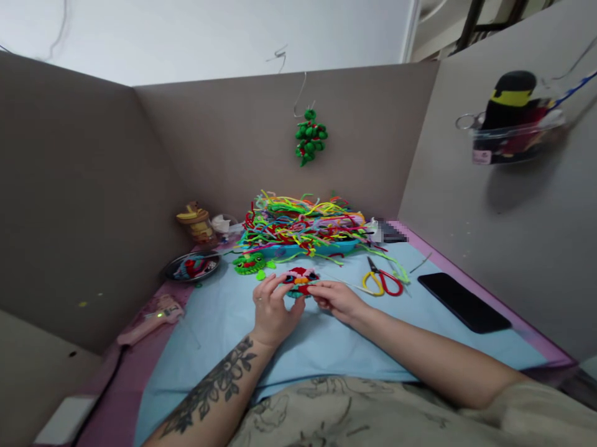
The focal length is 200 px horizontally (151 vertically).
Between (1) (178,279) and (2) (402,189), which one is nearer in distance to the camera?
(1) (178,279)

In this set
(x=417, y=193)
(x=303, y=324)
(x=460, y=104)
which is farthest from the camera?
(x=417, y=193)

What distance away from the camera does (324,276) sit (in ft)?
1.691

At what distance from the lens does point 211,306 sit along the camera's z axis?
0.447m

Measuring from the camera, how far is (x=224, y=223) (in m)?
0.697

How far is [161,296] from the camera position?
1.536 ft

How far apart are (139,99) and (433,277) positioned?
0.979 m

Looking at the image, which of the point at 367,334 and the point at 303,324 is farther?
the point at 303,324

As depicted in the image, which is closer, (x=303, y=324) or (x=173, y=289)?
(x=303, y=324)

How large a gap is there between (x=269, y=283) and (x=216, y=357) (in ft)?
0.638

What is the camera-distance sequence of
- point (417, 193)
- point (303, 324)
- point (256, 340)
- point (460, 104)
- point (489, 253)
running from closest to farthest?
point (256, 340)
point (303, 324)
point (489, 253)
point (460, 104)
point (417, 193)

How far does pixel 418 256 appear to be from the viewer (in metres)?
0.573

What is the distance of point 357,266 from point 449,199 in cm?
33.8

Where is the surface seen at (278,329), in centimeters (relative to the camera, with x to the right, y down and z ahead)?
(-3.2, 22.6, 31.2)

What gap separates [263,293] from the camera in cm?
32.4

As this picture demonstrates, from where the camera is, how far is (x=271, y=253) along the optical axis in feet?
1.915

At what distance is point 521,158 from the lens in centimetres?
30.2

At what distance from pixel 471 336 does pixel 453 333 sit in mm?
28

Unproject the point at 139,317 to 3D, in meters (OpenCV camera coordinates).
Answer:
(-0.351, 0.279, 0.433)

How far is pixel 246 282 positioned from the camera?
51.1 centimetres

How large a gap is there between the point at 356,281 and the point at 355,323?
5.99 inches

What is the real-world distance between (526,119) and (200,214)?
722 millimetres

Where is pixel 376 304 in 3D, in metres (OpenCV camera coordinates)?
(0.172, 0.236, 0.427)
